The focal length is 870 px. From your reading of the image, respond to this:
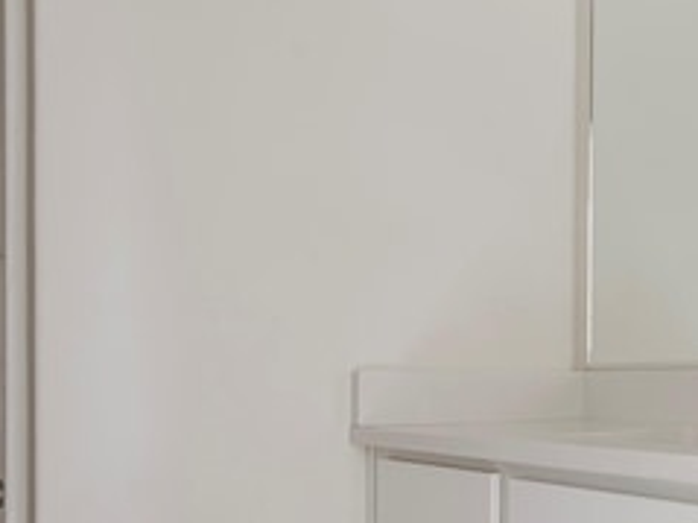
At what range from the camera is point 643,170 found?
1802 mm

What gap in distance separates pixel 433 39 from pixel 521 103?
0.24m

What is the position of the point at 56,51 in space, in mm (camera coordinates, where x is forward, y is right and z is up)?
(1423, -414, 295)

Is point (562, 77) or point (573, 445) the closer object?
point (573, 445)

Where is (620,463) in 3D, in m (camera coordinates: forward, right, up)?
(0.97, 0.32, -0.24)

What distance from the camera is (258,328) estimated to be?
151 centimetres

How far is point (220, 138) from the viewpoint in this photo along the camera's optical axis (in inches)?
60.0

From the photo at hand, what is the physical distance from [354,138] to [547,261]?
1.64 ft

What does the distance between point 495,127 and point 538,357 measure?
48 cm

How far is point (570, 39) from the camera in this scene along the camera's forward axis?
6.38ft

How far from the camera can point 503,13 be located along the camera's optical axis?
1853mm

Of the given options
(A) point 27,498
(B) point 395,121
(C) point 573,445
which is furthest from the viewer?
(B) point 395,121

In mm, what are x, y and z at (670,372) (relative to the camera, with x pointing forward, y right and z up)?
(1637, 641, -218)

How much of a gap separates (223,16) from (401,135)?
37 cm

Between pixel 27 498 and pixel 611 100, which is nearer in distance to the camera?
pixel 27 498

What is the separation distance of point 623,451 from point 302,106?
0.89 metres

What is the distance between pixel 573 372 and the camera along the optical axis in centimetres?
183

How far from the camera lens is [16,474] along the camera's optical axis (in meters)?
1.33

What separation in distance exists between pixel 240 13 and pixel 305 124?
0.20 metres

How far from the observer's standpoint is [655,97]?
181 cm

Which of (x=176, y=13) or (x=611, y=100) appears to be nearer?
(x=176, y=13)

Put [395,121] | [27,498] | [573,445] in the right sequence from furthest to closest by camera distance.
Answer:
1. [395,121]
2. [27,498]
3. [573,445]

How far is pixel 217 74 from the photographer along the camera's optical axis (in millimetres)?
1539
